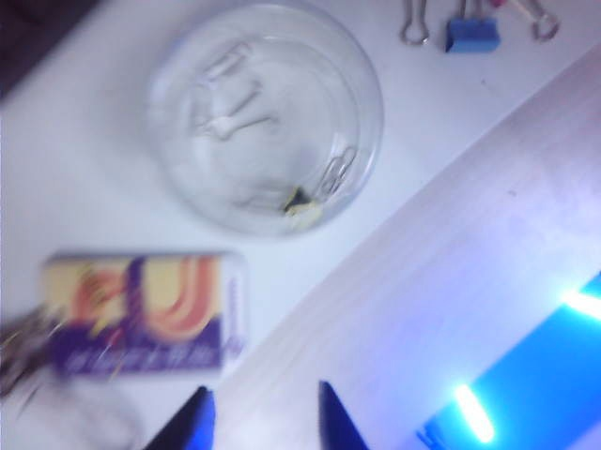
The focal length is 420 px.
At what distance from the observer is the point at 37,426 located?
10.19 inches

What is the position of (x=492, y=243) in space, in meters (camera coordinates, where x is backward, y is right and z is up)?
(-0.314, 0.135, -0.013)

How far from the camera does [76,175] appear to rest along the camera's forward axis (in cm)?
23.9

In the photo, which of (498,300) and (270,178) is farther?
(498,300)

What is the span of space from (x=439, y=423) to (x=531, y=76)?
258 mm

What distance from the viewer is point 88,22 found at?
22.6cm

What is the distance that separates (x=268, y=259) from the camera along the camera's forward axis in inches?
9.92

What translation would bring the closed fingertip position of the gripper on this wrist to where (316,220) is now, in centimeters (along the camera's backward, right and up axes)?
(-15.5, 1.4, 4.1)

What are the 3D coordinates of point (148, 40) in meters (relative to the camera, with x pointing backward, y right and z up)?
(-0.230, -0.086, 0.100)

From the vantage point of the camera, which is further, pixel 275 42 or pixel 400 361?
pixel 400 361

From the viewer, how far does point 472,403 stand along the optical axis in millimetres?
333

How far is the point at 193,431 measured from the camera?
0.080m

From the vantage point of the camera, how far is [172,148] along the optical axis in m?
0.239

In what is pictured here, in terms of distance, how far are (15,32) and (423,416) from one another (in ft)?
1.187

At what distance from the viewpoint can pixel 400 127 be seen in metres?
0.243

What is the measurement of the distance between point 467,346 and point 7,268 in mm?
312

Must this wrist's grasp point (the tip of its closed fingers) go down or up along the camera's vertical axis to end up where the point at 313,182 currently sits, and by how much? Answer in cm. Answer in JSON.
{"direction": "up", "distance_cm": 6.3}

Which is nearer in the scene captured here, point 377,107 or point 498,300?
point 377,107

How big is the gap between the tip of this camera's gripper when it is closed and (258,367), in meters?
0.239

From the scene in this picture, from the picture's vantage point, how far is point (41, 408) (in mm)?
256

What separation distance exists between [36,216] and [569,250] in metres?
0.355

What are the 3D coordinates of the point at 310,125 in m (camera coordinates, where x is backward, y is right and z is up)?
(-0.241, 0.001, 0.057)

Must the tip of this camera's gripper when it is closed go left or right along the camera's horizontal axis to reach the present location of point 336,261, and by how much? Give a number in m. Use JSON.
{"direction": "right", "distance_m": 0.026}

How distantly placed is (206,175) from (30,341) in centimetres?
13.8

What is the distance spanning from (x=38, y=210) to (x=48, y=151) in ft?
0.111
